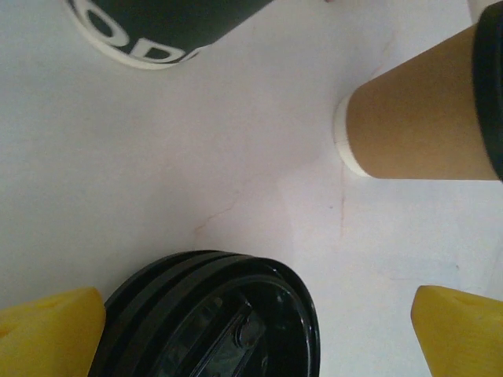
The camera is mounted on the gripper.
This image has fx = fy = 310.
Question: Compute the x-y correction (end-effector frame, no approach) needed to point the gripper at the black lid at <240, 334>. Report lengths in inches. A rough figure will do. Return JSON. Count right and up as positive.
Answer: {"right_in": 0, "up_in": -1}

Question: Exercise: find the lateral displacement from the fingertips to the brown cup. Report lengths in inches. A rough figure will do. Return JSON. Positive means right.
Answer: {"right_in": 3}

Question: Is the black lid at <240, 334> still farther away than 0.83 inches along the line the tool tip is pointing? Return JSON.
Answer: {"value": false}

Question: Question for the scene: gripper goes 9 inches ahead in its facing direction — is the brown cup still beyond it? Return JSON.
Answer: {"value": false}

